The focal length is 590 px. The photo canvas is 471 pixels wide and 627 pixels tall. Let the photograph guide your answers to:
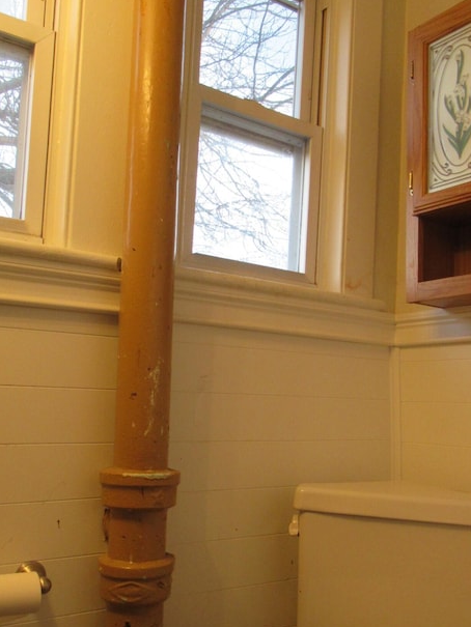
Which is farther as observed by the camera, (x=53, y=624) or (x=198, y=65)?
(x=198, y=65)

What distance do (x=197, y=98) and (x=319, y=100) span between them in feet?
1.47

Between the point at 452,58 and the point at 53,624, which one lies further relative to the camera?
the point at 452,58

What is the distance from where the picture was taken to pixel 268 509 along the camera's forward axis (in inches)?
58.1

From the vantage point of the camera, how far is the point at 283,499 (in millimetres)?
1506

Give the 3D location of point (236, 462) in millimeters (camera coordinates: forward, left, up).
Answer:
(1441, -1, -369)

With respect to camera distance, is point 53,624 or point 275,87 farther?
point 275,87

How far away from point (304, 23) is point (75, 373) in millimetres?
1283

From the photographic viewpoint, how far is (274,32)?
1.80m

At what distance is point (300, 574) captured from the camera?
1.33 metres

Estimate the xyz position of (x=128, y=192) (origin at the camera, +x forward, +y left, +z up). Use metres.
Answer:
(1.27, 0.23, 0.25)

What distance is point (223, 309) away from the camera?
4.77ft

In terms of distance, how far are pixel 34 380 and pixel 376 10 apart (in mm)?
1470

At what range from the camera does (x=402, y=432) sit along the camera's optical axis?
1733 mm

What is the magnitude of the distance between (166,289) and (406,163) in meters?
0.94

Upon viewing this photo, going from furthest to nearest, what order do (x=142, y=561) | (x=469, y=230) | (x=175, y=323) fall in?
(x=469, y=230), (x=175, y=323), (x=142, y=561)

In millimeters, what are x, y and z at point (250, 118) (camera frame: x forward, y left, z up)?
(1672, -41, 533)

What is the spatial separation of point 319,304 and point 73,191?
2.29ft

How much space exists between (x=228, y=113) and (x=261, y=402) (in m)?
0.79

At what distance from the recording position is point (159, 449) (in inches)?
47.1

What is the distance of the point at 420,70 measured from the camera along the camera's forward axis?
5.24ft

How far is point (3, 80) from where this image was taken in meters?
1.33

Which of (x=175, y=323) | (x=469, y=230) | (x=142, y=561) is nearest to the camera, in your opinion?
(x=142, y=561)
